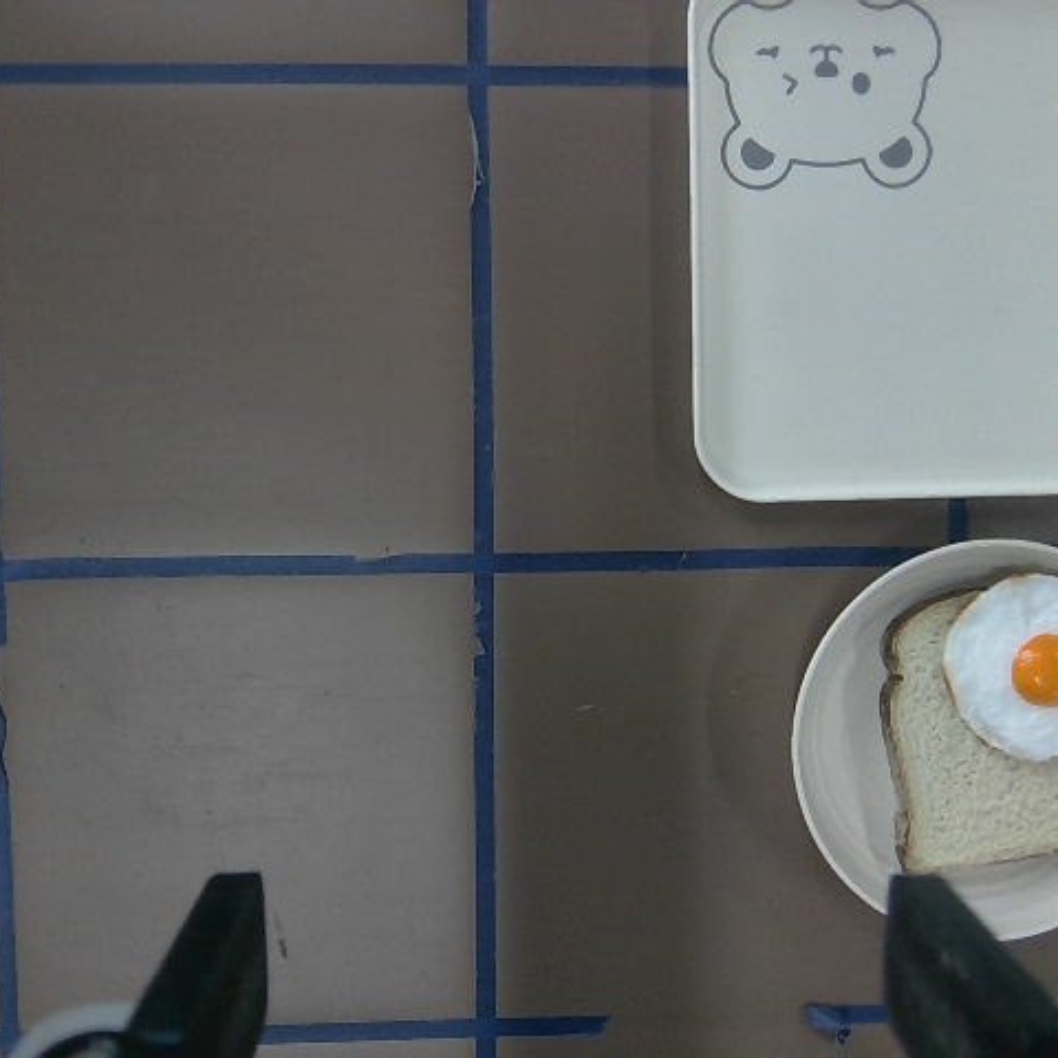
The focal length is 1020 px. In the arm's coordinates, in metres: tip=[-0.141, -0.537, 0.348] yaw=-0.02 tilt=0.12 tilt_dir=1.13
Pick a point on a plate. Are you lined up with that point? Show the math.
Plate: at (1023, 898)
Going straight down, the gripper lands at: (486, 644)
Gap right in the picture ≈ 0.265 m
Gap up in the picture ≈ -0.131 m
Picture right, in the arm's axes = (cos(yaw), sin(yaw)) = (cos(-0.02), sin(-0.02)) = (1.000, -0.020)
Picture up, in the arm's axes = (-sin(yaw), cos(yaw)) = (0.020, 1.000)
Move = gap right × picture right + gap up × picture up = 0.265 × (1.000, -0.020) + (-0.131) × (0.020, 1.000) = (0.262, -0.136) m
New position = tip + move = (-0.141, -0.537) + (0.262, -0.136) = (0.121, -0.673) m
Length of the move = √(0.262² + (-0.136)²) = 0.295 m
Lined up (within 0.02 m)? 0.295 ≥ 0.02, so no
